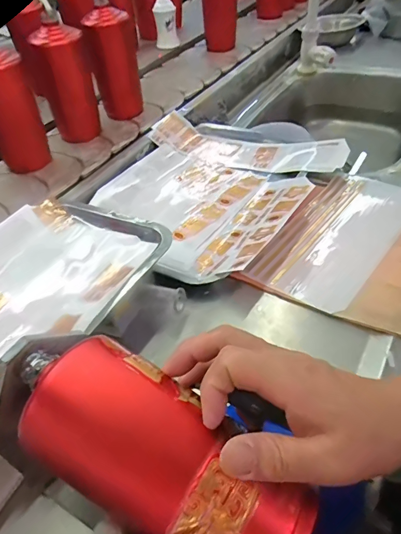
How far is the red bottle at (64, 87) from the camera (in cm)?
68.4
